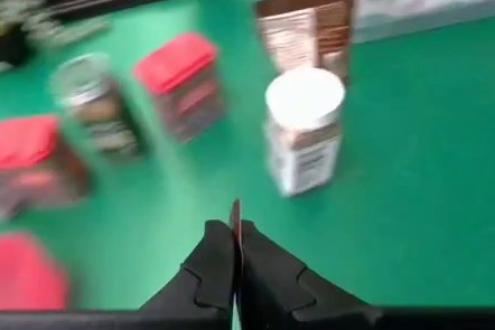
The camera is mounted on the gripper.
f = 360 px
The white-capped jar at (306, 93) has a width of 5.5 cm.
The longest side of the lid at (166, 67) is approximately 6.8 cm.
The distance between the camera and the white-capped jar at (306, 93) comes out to 24.4 cm.
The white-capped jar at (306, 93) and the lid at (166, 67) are 13.1 cm apart.
